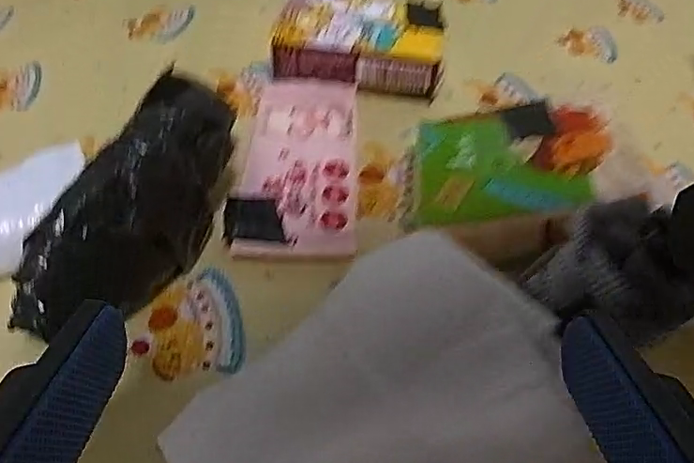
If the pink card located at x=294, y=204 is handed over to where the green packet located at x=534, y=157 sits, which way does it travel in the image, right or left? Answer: right
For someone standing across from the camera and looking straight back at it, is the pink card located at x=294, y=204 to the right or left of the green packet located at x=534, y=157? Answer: right
